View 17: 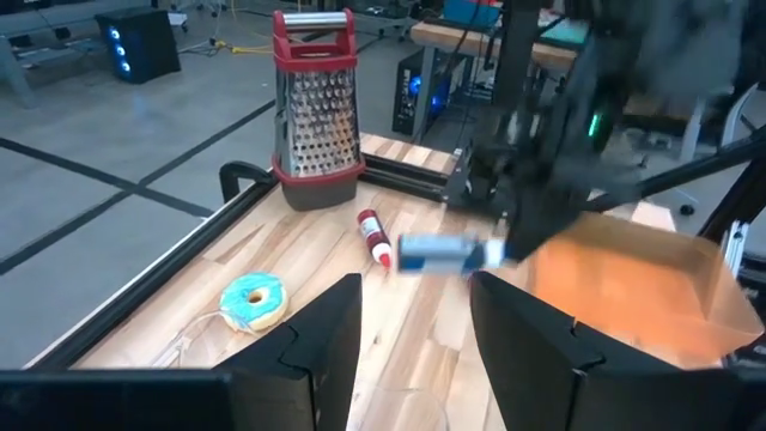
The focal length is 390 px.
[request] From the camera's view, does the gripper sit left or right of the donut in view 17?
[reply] Right.
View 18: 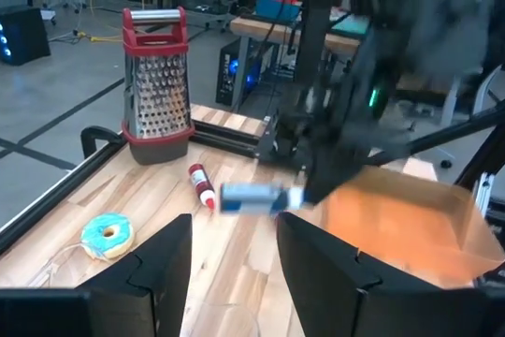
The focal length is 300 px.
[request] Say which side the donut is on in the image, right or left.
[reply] Left.
